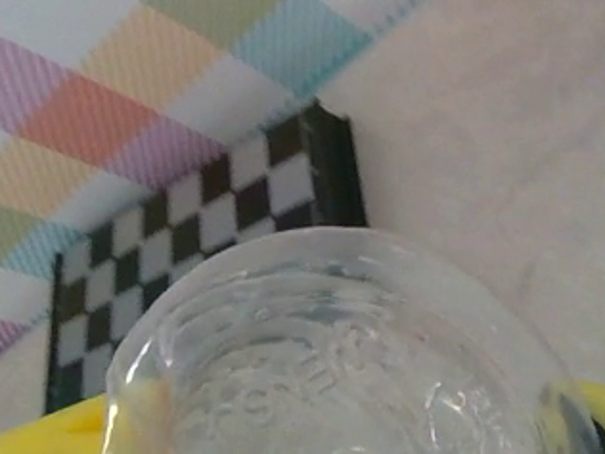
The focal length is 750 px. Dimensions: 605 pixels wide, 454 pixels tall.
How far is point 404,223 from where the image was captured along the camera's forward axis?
0.555 m

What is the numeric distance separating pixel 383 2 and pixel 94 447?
23.27 inches

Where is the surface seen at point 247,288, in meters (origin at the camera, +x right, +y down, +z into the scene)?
(-0.006, 0.007, 0.089)

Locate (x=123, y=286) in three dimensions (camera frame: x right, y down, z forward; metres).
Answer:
(-0.159, 0.051, 0.694)

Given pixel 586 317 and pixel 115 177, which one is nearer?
pixel 586 317

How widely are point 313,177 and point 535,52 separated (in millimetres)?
187

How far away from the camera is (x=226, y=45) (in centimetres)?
62.3

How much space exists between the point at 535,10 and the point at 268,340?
502mm

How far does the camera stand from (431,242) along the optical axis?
53.4 centimetres

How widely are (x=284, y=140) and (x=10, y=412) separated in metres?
0.464

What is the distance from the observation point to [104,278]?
2.361ft

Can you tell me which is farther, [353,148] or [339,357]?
[353,148]

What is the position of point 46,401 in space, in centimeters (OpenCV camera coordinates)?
(-23.2, 15.7, 72.3)

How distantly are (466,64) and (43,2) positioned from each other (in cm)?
31.8

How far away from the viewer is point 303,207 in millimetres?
571

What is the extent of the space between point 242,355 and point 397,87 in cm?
53.2

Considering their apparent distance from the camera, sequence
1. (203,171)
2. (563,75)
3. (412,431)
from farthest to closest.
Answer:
(203,171), (563,75), (412,431)

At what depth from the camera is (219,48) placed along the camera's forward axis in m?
0.626

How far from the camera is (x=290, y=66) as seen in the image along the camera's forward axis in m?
0.657

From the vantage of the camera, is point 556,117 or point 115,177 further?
point 115,177

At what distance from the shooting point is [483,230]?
0.508 m

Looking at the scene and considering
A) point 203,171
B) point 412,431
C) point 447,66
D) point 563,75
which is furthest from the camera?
point 203,171

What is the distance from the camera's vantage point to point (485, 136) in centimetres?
52.6
